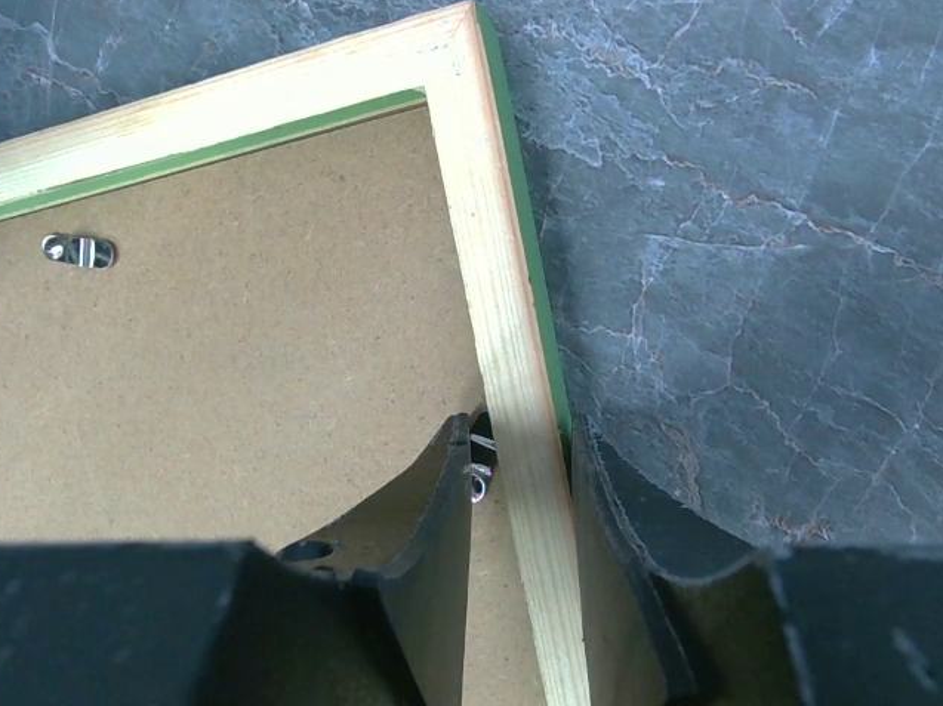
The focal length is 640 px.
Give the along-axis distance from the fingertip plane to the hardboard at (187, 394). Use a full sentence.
Ignoring sideways offset, the hardboard at (187, 394) is ahead of the fingertips along the gripper's pointing direction by 0.016 metres.

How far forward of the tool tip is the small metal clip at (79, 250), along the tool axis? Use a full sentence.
Counting only the direction the gripper points, the small metal clip at (79, 250) is ahead of the jaw tips by 0.046 metres.

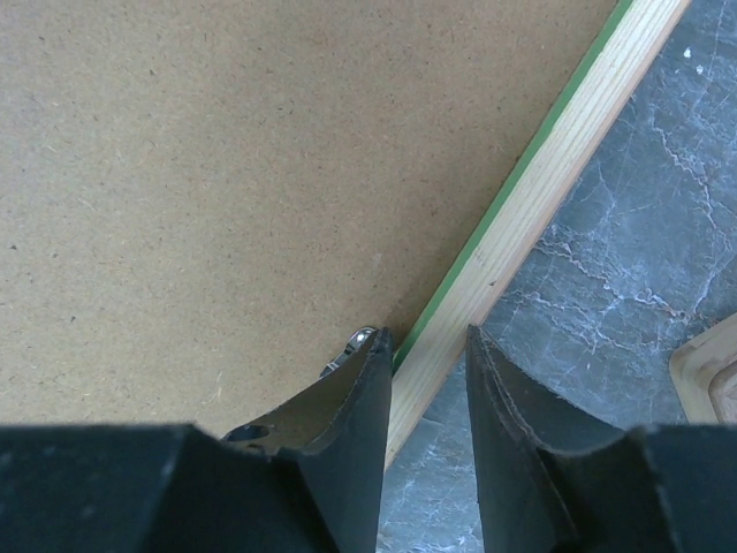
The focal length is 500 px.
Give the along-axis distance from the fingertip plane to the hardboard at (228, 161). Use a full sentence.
Ignoring sideways offset, the hardboard at (228, 161) is ahead of the fingertips along the gripper's pointing direction by 0.026 metres.

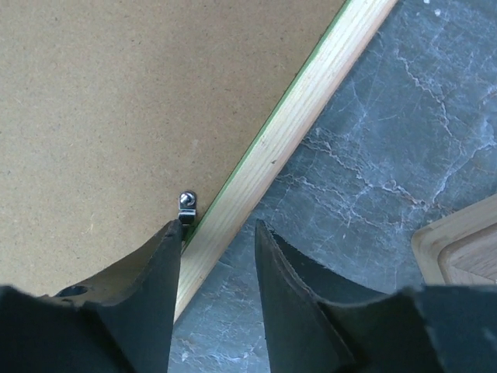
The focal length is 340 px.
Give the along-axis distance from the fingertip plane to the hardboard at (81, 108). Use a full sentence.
Ignoring sideways offset, the hardboard at (81, 108) is ahead of the fingertips along the gripper's pointing direction by 0.035 metres.

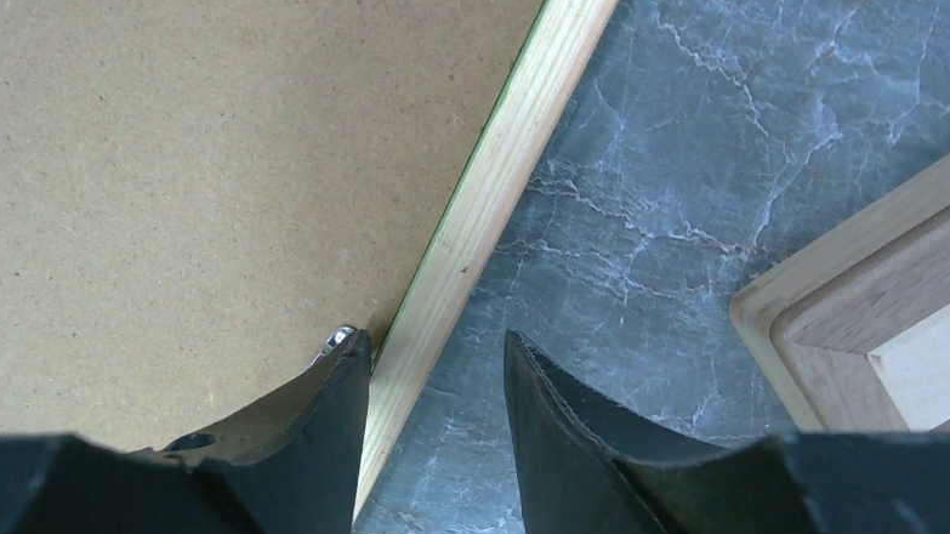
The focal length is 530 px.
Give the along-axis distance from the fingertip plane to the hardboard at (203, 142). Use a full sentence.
Ignoring sideways offset, the hardboard at (203, 142) is ahead of the fingertips along the gripper's pointing direction by 0.036 metres.

